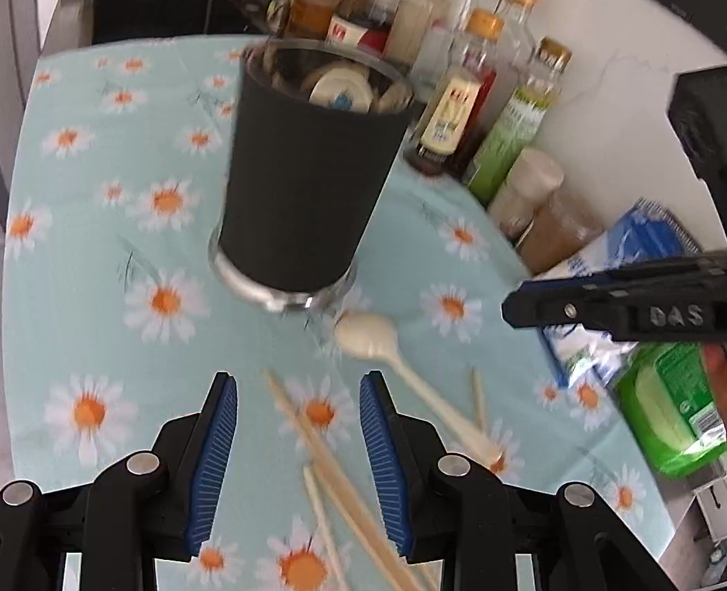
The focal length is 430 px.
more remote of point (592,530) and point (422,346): Point (422,346)
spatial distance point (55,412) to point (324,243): 206 millimetres
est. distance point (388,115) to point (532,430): 259 millimetres
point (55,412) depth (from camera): 207 millimetres
